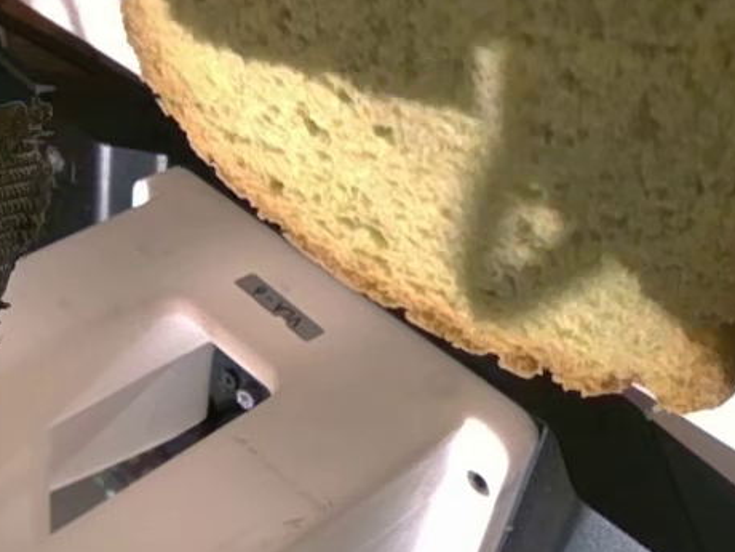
At what distance from the camera does the surface at 290,98 appear? Round it.
12cm
Between the surface at 440,245 and the surface at 19,74, which is further from where the shot was taken?
the surface at 19,74
distance from camera to the surface at 168,352? Round it.
38cm
which of the surface at 189,90 and the surface at 631,431 does the camera see from farther away
the surface at 631,431
Estimate the distance between the camera and the surface at 297,172. Round it.
13cm
Can you measure the surface at 189,90 to the surface at 290,98? Round it.
2cm
